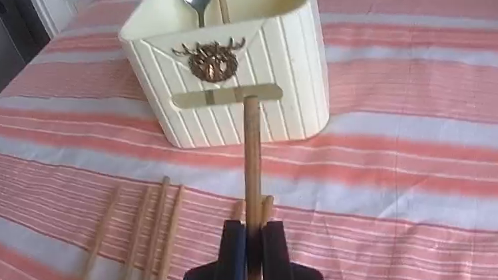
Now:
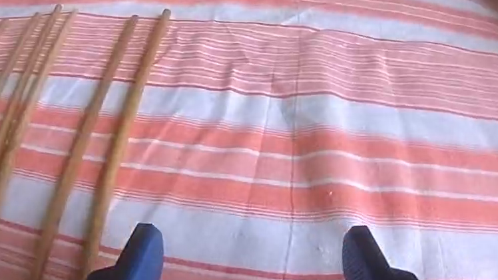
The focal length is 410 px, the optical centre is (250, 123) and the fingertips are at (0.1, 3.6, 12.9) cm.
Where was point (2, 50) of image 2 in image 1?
[121, 231]
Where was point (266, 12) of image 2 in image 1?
[366, 196]
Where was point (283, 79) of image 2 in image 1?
out of view
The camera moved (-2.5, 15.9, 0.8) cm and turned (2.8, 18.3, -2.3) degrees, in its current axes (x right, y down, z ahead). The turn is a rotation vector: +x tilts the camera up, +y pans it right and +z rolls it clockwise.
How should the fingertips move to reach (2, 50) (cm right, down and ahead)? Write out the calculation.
Same point in image 1: (121, 231)
Lens distortion: too large to triangulate
Depth: about 26.9 cm
Right of the camera: about -19.0 cm
Down from the camera: about -5.6 cm
Offset = (right, down, depth) - fingertips = (-19.0, -5.6, 26.9) - (0.1, 3.6, 12.9) = (-19.1, -9.2, 14.0) cm
Would closing now pinch that exact spot? no
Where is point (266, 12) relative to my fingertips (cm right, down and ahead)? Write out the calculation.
Same point in image 1: (366, 196)
Lens distortion: small
Corrected for the turn = (366, 196) rotated by (-2.8, -18.3, 2.3) degrees = (229, 216)
Shift in y = 216 - 12 = 204 px
Pixels from centre = 216 - 123 = 93 px
Depth = (focal length * move down - pixels from centre * move ahead) / shift = (410 * 15.9 - 93 * 0.8) / 204 = (6519 - 74.4) / 204 = 6444.6 / 204 = 31.6 cm
Right of the camera: about 1.3 cm
Down from the camera: about -8.8 cm
Offset = (right, down, depth) - fingertips = (1.3, -8.8, 31.6) - (0.1, 3.6, 12.9) = (1.2, -12.4, 18.7) cm
Would closing now pinch that exact spot? no
